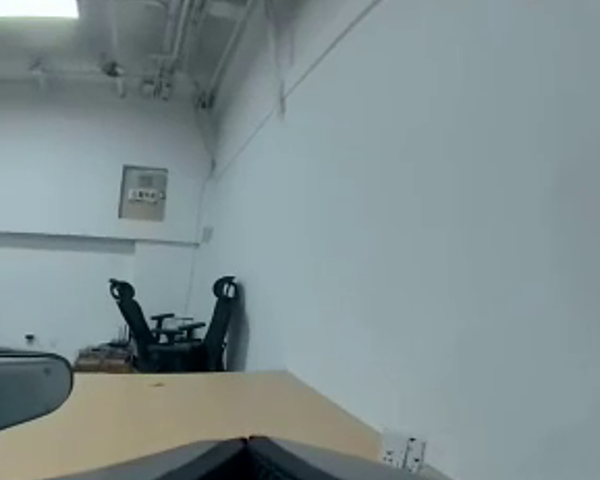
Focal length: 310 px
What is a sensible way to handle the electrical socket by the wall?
Keep liquids and metal objects away from it, and touch it only with dry hands.

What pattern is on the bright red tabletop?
The tabletop isn't red; it's plain light tan.

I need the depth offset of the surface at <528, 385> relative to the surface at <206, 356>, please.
about -140.2 cm

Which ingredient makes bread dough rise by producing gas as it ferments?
Yeast

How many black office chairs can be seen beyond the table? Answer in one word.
Two

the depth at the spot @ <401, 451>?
about 52.2 cm

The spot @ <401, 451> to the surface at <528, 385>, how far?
about 26.6 cm

